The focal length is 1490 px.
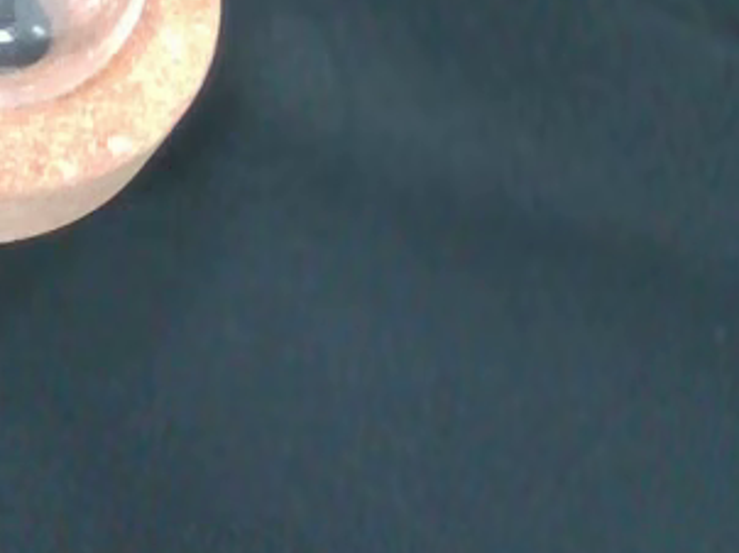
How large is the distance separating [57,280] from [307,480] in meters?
0.057

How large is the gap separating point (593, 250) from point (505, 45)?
0.047 meters

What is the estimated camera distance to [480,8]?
31.2 cm

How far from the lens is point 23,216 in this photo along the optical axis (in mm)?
245

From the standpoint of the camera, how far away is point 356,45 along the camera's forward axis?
0.976 feet

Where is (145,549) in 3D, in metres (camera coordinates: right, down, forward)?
(-0.038, 0.046, 0.254)

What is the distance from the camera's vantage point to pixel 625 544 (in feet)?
0.957

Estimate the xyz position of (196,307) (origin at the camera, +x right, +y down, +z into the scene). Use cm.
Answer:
(-3.1, 0.6, 26.9)

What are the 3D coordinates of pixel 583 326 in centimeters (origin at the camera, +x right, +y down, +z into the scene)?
(4.3, 1.0, 30.1)

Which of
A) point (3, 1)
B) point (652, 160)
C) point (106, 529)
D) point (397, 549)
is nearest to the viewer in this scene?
point (3, 1)

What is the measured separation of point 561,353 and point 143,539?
9.2cm

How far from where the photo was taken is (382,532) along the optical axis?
27.2cm

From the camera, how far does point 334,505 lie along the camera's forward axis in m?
0.269

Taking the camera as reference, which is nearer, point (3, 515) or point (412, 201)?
point (3, 515)

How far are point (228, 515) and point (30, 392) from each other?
4.0 centimetres

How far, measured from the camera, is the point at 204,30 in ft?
0.827

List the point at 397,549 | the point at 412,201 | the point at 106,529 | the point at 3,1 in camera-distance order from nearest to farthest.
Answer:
the point at 3,1
the point at 106,529
the point at 397,549
the point at 412,201

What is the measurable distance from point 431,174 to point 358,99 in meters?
0.021

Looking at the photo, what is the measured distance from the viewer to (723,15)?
339mm

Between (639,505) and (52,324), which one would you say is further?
(639,505)

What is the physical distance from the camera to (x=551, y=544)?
0.285 metres

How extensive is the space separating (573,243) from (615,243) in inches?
0.39

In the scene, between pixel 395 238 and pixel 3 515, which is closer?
pixel 3 515
